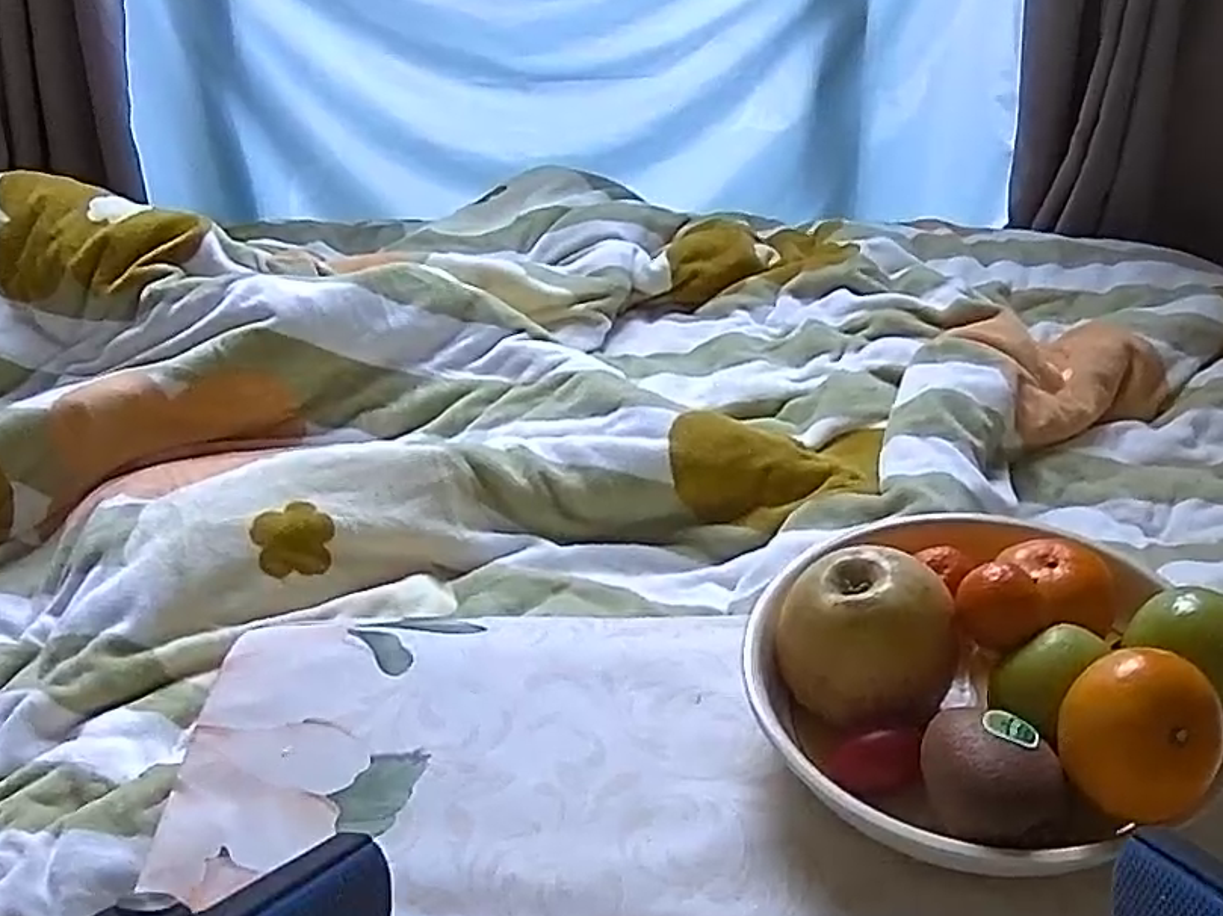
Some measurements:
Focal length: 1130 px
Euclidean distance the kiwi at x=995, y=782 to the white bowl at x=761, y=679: 10 centimetres.
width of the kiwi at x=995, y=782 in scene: 5 centimetres.
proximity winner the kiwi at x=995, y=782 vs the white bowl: The kiwi.
